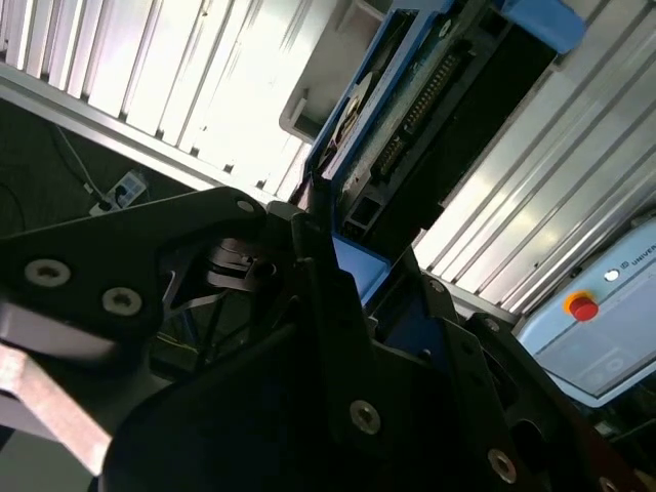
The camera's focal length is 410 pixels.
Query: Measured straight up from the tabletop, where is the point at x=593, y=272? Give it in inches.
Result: 1.6 inches
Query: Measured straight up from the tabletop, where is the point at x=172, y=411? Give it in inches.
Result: 15.4 inches
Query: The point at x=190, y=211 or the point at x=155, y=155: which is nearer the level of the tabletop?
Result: the point at x=155, y=155
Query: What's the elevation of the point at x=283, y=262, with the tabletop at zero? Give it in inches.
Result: 13.3 inches
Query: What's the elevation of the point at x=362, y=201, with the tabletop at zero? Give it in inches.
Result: 12.3 inches
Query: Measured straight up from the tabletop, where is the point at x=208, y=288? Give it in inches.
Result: 13.5 inches
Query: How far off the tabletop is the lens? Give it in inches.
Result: 17.0 inches
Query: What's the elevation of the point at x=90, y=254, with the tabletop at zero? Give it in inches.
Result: 14.5 inches
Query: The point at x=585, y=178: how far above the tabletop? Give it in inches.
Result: 0.0 inches
